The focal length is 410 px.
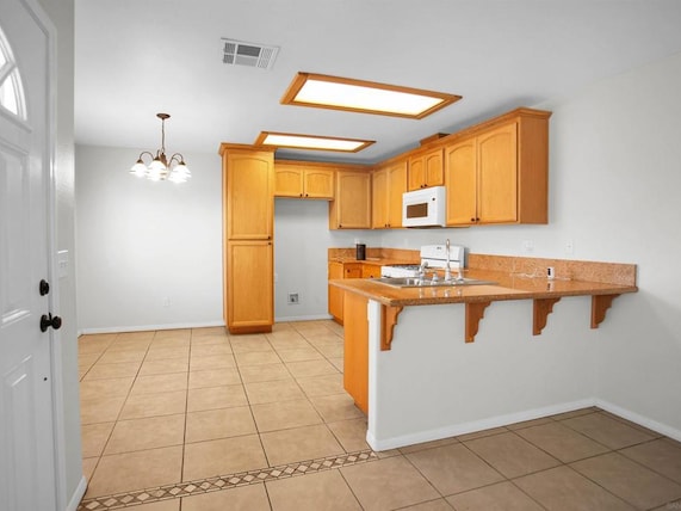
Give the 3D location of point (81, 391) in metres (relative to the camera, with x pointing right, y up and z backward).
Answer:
(-2.05, -1.07, -3.28)

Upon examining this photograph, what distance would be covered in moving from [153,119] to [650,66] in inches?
159

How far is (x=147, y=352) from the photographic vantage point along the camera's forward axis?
4.40 meters

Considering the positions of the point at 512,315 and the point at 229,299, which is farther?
the point at 229,299

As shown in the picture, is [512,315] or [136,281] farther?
[136,281]

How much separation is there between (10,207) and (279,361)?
305 centimetres

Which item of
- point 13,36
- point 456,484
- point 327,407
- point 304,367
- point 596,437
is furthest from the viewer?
point 304,367

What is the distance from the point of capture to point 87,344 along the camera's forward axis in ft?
15.4

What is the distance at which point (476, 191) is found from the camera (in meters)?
3.68

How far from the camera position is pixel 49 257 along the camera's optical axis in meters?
1.60

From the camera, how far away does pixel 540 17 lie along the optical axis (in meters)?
2.14

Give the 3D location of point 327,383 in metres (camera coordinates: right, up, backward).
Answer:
(-0.11, -1.08, -3.46)

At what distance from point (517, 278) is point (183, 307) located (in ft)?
13.8

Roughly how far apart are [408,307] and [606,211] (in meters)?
1.68

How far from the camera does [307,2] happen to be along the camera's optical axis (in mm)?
2020

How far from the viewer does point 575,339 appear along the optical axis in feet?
9.41

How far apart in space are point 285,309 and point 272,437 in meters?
3.44

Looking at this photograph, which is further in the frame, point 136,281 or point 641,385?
point 136,281

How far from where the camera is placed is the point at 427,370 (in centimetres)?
246

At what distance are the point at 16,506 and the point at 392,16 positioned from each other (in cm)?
255

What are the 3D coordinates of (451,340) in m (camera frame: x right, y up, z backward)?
(0.68, -0.52, -2.51)

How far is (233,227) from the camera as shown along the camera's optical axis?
16.4 feet

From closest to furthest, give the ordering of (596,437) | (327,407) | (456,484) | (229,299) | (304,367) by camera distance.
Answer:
1. (456,484)
2. (596,437)
3. (327,407)
4. (304,367)
5. (229,299)
